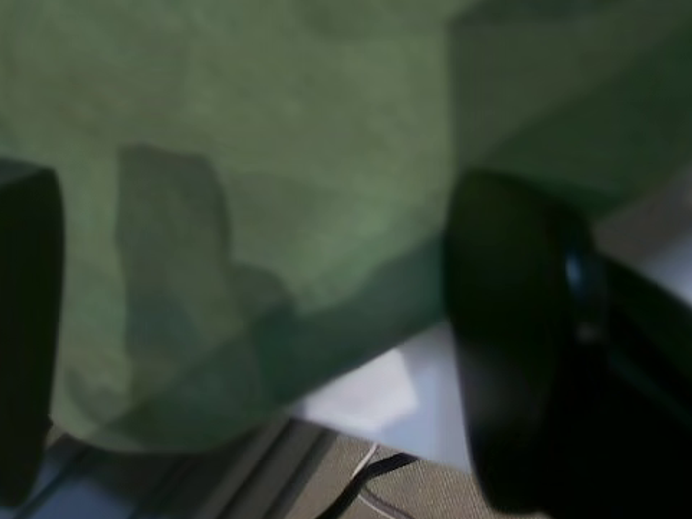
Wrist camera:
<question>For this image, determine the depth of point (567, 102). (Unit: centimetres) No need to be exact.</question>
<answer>12 cm</answer>
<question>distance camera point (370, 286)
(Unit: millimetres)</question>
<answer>140 mm</answer>
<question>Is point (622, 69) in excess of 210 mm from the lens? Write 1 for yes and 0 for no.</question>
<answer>0</answer>
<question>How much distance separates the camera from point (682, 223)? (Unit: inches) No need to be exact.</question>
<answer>5 in</answer>
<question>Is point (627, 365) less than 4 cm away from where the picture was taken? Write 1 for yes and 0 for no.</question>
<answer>0</answer>
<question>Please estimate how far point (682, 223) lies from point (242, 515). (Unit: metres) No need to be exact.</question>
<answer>0.17 m</answer>
